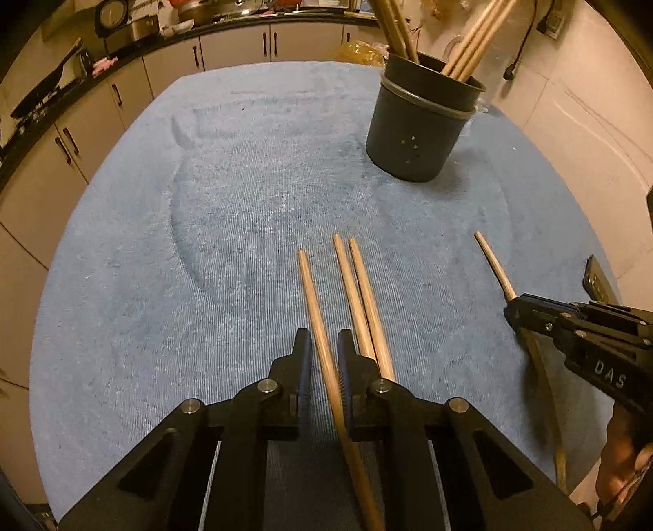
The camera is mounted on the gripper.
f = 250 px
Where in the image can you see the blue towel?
(196, 253)
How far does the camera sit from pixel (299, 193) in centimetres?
17.6 cm.
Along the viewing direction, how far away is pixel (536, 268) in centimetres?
16.5 cm.
